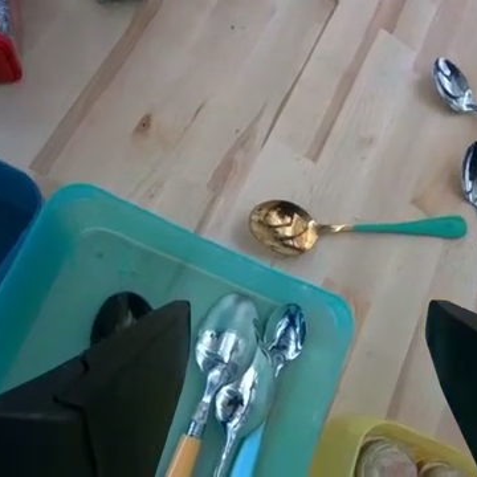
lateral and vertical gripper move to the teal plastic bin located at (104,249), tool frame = Left by 12.4 centimeters; down by 4.7 centimeters.
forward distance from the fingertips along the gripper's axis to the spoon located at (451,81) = 31.6 centimeters.
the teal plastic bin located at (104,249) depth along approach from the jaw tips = 17.0 centimeters.
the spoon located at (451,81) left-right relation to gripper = Right.
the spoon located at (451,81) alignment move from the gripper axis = Right by 14.9 centimeters; up by 6.1 centimeters.
